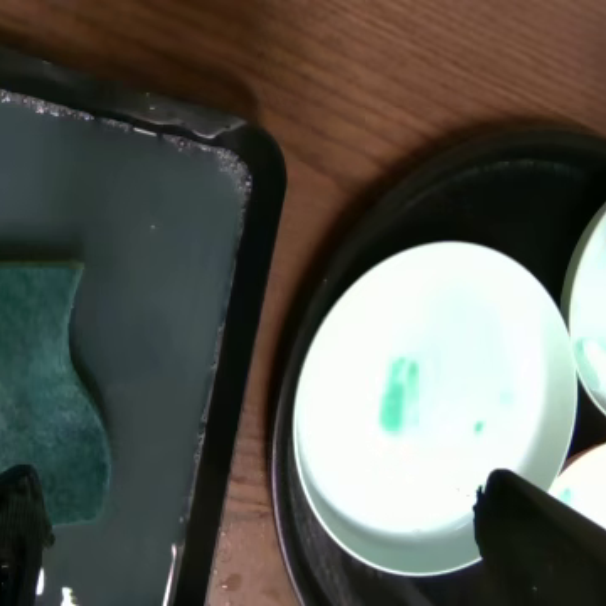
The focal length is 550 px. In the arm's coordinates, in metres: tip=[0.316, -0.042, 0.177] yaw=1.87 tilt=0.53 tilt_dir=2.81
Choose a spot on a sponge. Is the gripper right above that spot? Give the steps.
Sponge: at (7, 396)
Spot straight below the gripper: (136, 360)
Offset right in the picture ≈ -0.057 m
Offset up in the picture ≈ -0.011 m
Picture right, in the arm's axes = (cos(yaw), sin(yaw)) = (cos(1.87), sin(1.87)) = (-0.295, 0.956)
Picture up, in the arm's axes = (-sin(yaw), cos(yaw)) = (-0.956, -0.295)
Move = offset right × picture right + offset up × picture up = -0.057 × (-0.295, 0.956) + (-0.011) × (-0.956, -0.295) = (0.027, -0.051) m
Target = tip + move = (0.316, -0.042) + (0.027, -0.051) = (0.343, -0.093) m
Distance to move = √(0.027² + (-0.051)²) = 0.058 m
Lined up (within 0.02 m)? 0.058 ≥ 0.02, so no
